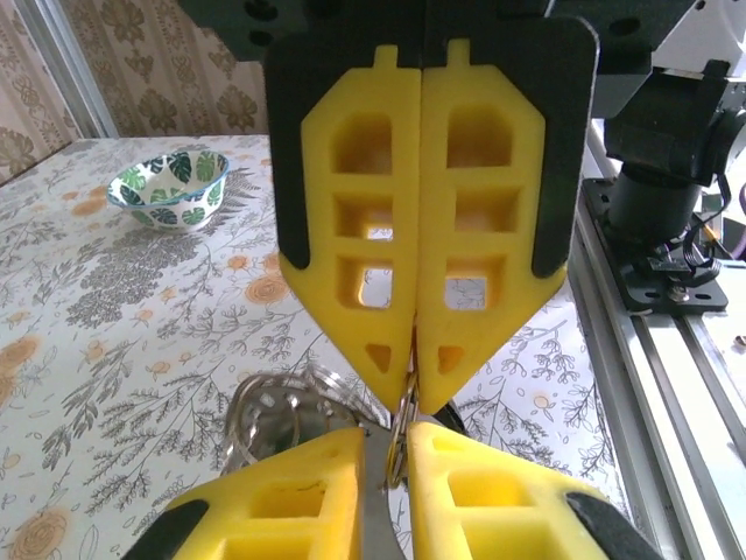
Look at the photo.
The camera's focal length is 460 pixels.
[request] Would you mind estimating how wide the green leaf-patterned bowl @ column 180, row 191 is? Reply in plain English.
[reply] The span of the green leaf-patterned bowl @ column 180, row 191 from edge to edge is 11.4 centimetres.
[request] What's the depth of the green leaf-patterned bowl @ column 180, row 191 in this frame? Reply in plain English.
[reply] The distance from the camera to the green leaf-patterned bowl @ column 180, row 191 comes out to 51.5 centimetres.
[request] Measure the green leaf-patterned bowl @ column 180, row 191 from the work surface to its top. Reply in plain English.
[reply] In this pose, the height of the green leaf-patterned bowl @ column 180, row 191 is 5.3 centimetres.
